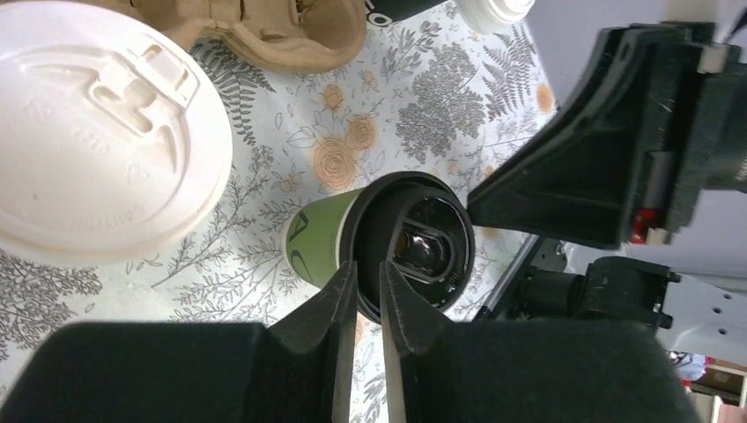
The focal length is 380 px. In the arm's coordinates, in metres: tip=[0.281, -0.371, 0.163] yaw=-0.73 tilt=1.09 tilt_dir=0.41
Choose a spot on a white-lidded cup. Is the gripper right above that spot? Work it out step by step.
White-lidded cup: pixel (98, 131)
Going straight down, the gripper lands at: (237, 252)
Error right in the image ≈ -0.088 m
Error up in the image ≈ 0.044 m
Image right, in the arm's axes = (cos(yaw), sin(yaw)) = (cos(-0.73), sin(-0.73)) = (0.745, -0.667)
Image up, in the arm's axes = (-sin(yaw), cos(yaw)) = (0.667, 0.745)
Move = error right * image right + error up * image up = -0.088 * (0.745, -0.667) + 0.044 * (0.667, 0.745) = (-0.036, 0.091) m
Goal = tip + move = (0.281, -0.371) + (-0.036, 0.091) = (0.245, -0.280) m
Length of the move = sqrt((-0.036)^2 + 0.091^2) = 0.098 m
Lined up (within 0.02 m)? 0.098 >= 0.02, so no
